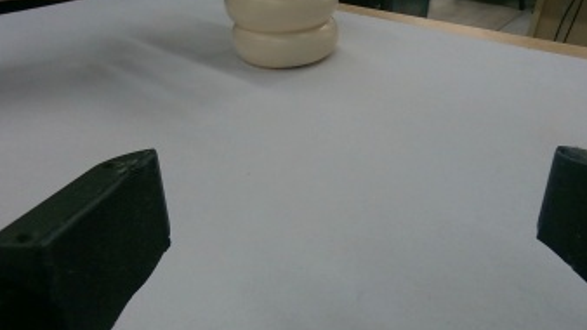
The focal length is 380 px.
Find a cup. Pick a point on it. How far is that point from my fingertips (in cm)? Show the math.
Where the fingertips would meet: pixel (355, 190), depth ≈ 11.2 cm
Cup: pixel (280, 19), depth ≈ 31.4 cm
Forward = object depth - fingertip depth = 31.4 - 11.2 = 20.2 cm
Right of the fingertips ≈ -4.7 cm
Down from the fingertips ≈ -13.0 cm
Distance = sqrt(forward^2 + right^2 + down^2) = sqrt(20.2^2 + (-4.7)^2 + (-13.0)^2) = 24.5 cm
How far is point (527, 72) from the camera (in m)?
0.331
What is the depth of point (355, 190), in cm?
21.0
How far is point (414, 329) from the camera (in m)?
0.144
